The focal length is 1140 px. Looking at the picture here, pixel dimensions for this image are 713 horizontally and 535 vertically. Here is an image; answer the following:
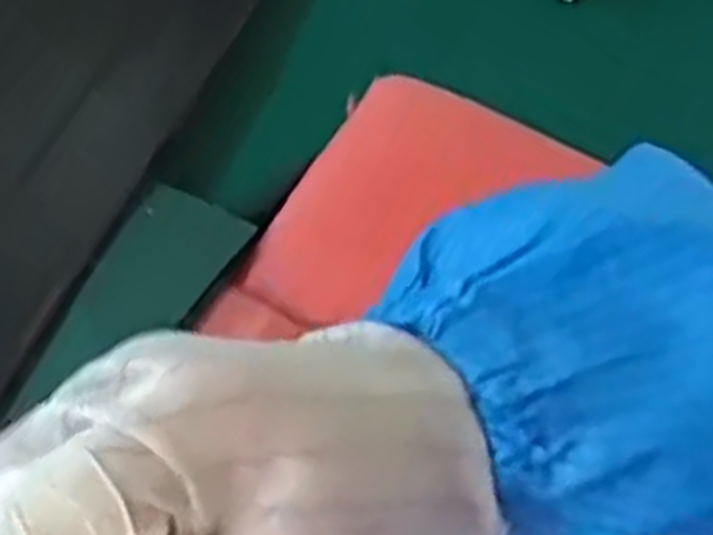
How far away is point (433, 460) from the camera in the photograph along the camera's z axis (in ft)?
0.795

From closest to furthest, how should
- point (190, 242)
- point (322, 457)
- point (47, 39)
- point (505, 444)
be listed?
point (322, 457) < point (505, 444) < point (190, 242) < point (47, 39)

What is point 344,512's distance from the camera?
0.723ft

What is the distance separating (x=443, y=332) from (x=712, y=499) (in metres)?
0.075

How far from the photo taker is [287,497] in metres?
0.216

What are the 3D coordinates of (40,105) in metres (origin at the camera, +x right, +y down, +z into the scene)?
(-0.123, -0.063, 0.434)

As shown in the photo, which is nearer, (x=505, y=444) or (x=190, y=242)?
(x=505, y=444)

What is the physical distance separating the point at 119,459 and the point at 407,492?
0.205 feet

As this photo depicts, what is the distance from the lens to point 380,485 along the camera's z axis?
0.227 meters

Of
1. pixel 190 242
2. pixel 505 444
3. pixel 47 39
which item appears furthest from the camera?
pixel 47 39

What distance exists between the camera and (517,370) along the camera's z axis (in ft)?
0.850

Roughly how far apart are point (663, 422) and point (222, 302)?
0.154 m

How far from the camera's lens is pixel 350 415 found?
0.227 m

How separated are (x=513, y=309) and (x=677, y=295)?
40mm

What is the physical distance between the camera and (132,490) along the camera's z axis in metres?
0.200

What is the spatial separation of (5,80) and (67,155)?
4.0 centimetres

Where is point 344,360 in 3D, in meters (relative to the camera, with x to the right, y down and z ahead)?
(-0.003, 0.020, 0.239)

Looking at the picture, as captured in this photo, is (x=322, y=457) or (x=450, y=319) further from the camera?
(x=450, y=319)

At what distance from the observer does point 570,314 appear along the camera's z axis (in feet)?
0.887

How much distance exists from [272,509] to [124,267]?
0.166 meters

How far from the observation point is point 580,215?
0.282 meters

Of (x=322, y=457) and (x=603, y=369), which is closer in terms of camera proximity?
(x=322, y=457)

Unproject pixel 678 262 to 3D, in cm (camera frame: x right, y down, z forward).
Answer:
(7.5, -0.1, 28.0)
